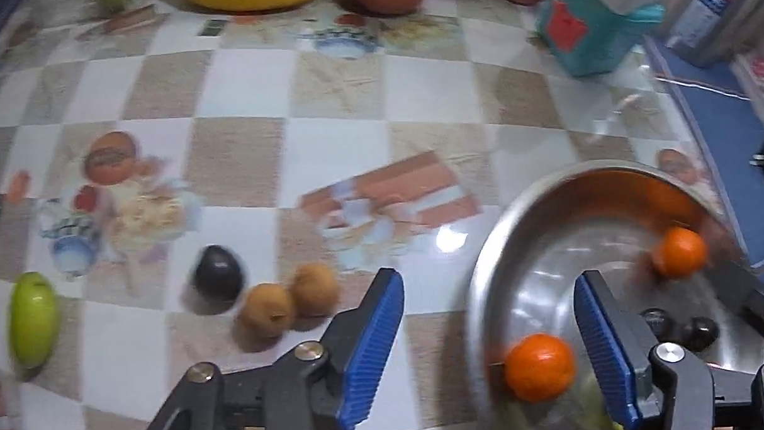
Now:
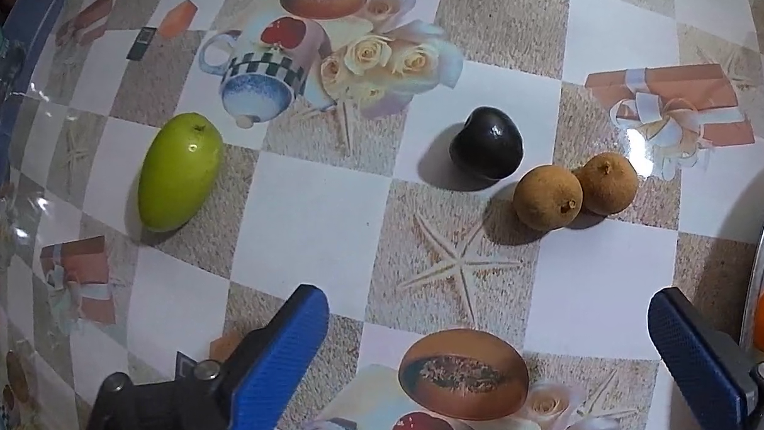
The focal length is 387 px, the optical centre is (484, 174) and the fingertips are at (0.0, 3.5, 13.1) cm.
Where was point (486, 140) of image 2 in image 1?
[213, 273]
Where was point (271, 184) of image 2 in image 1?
[92, 325]
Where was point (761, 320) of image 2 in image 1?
[512, 376]
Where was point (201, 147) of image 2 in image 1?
[42, 299]
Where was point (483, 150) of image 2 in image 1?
[213, 282]
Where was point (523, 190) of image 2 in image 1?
[242, 308]
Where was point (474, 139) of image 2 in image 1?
[206, 273]
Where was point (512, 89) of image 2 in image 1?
[237, 224]
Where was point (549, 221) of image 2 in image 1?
[267, 329]
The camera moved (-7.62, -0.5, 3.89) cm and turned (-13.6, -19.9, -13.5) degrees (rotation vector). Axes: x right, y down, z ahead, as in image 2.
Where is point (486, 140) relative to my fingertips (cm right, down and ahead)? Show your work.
In image 1: (213, 273)
Lens distortion: too large to triangulate
Depth ~ 14.6 cm
Right of the camera = (x - centre x) * depth / focal length = (486 - 484) * 14.6 / 387 = 0.1 cm
Down from the camera = (y - centre y) * depth / focal length = (140 - 174) * 14.6 / 387 = -1.3 cm
From the fingertips = (right, down, depth) - fingertips = (0.1, -1.3, 14.6) - (0.0, 3.5, 13.1) = (0.1, -4.8, 1.5) cm
Would the fingertips close on that exact spot? no
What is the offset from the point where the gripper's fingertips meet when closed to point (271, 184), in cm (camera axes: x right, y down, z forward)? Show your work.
In image 1: (92, 325)
Lens distortion: too large to triangulate
Depth ~ 15.5 cm
Right of the camera ~ -9.6 cm
Down from the camera ~ 0.5 cm
From the fingertips = (right, down, depth) - fingertips = (-9.6, 0.5, 15.5) - (0.0, 3.5, 13.1) = (-9.6, -3.0, 2.4) cm
Would the fingertips close on that exact spot? no
